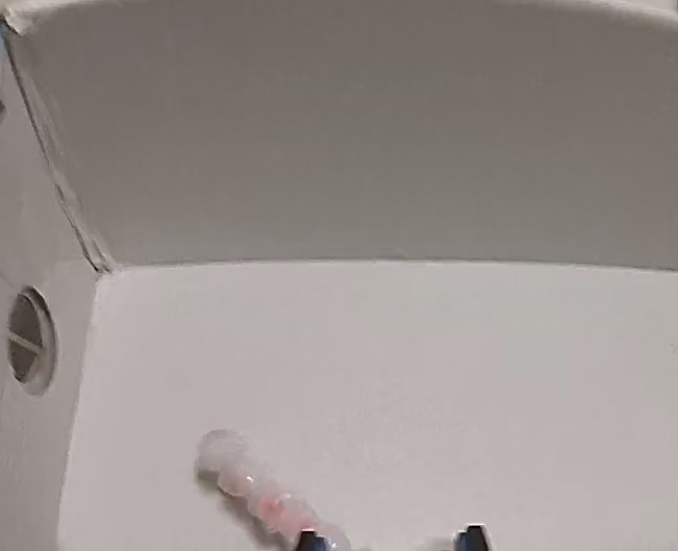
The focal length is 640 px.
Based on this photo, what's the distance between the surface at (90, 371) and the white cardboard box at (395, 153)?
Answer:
Roughly 131 millimeters in a straight line.
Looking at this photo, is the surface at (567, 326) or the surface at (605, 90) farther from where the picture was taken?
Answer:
Probably the surface at (567, 326).
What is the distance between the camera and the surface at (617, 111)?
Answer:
That's 193 millimeters.
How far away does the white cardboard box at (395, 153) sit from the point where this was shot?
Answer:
It's roughly 209 millimeters from the lens.
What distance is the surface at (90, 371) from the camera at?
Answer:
Looks like 220 millimeters.
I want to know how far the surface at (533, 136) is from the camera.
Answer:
The camera is 203 millimeters from the surface at (533, 136).
